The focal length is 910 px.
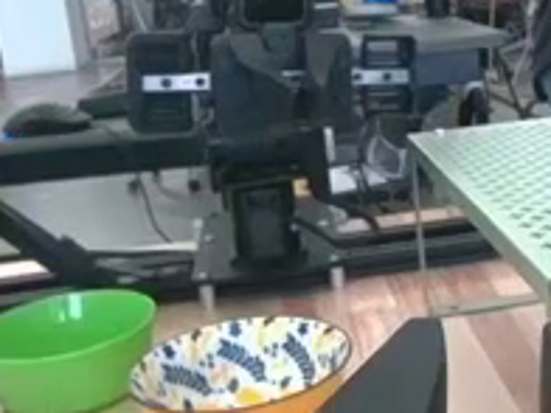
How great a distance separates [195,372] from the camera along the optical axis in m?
0.554

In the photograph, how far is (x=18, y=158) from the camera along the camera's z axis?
131.3 cm

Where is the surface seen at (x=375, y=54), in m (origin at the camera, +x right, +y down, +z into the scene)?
(0.068, -0.101, 0.602)

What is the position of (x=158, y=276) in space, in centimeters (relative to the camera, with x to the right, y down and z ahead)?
(-9.3, 5.8, 77.9)

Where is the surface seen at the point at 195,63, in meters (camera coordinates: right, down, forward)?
(-0.050, -0.094, 0.613)

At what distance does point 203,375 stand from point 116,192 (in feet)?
2.636

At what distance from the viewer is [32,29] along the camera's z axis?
4.240 metres

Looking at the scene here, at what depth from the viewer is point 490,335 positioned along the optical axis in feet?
2.036

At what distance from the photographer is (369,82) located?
60.5 cm

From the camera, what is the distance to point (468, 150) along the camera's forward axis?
0.576 metres

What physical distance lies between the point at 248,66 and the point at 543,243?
24.8 centimetres

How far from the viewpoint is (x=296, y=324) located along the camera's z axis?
564 millimetres

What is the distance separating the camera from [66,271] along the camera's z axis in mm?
770

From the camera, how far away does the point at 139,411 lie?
587 mm

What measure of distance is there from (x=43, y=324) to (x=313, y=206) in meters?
0.260
